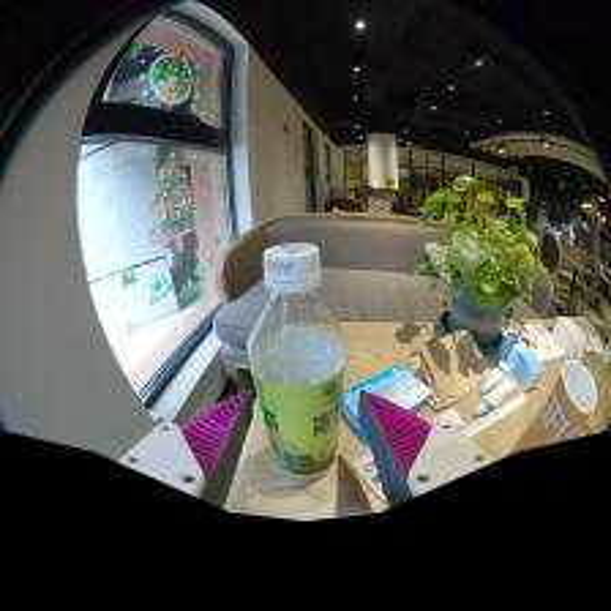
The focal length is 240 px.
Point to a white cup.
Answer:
(579, 396)

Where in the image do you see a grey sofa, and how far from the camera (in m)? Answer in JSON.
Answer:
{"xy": [369, 263], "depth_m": 1.317}

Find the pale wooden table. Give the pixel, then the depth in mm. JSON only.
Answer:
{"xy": [328, 492], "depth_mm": 175}

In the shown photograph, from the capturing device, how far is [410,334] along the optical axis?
417 millimetres

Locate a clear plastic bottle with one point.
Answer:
[295, 361]

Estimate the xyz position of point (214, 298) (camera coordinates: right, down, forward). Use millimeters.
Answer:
(-546, -32, 1329)

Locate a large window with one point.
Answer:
[159, 205]

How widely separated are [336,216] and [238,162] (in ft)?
2.470

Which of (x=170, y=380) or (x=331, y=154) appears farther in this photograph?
(x=331, y=154)

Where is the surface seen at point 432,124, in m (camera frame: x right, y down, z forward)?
(2.595, -3.729, 3.263)

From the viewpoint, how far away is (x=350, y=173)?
534.0cm

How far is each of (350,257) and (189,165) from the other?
40.01 inches

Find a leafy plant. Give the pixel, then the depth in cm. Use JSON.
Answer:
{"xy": [486, 260], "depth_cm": 26.8}

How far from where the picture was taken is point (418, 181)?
4.988 metres

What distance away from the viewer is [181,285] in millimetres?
1015

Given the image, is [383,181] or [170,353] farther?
[383,181]

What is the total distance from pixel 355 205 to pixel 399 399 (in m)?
3.856

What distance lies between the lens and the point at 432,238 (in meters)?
1.226

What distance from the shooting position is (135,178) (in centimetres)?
60.9

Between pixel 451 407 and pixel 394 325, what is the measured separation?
0.217 meters

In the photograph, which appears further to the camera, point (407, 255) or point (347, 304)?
point (407, 255)

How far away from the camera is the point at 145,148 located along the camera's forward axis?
0.609 meters

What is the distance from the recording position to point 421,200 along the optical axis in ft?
16.242
